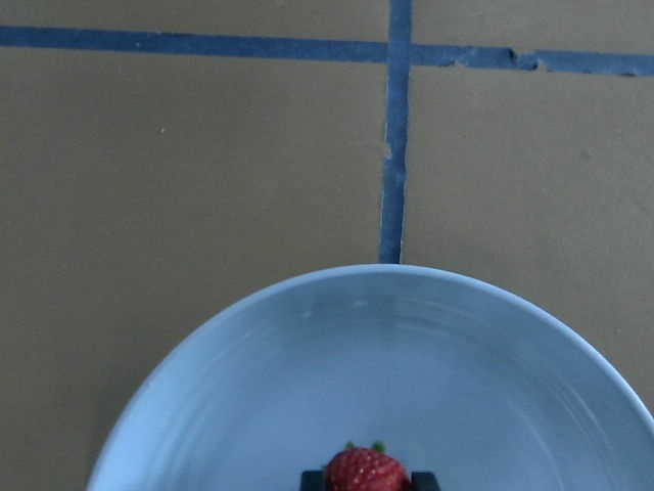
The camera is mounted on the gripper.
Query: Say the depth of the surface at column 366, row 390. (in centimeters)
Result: 18.0 centimeters
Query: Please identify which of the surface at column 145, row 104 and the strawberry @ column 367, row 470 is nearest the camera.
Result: The strawberry @ column 367, row 470
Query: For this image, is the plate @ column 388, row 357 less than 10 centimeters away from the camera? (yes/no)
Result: No
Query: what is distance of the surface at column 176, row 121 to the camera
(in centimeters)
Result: 20.0 centimeters
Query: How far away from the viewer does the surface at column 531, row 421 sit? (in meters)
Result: 0.176 meters
